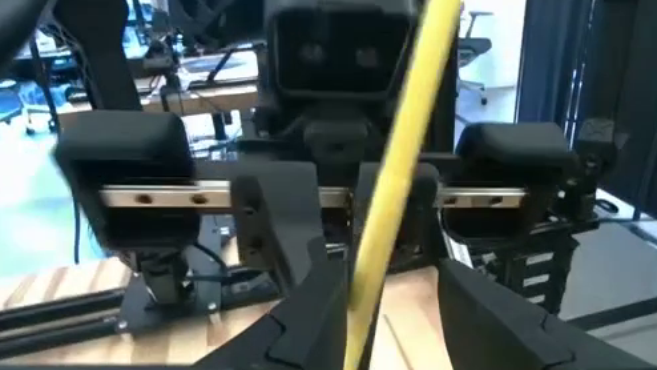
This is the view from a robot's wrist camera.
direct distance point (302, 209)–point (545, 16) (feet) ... 9.6
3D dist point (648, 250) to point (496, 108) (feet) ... 6.6
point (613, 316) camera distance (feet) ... 5.1
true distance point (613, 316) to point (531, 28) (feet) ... 6.2
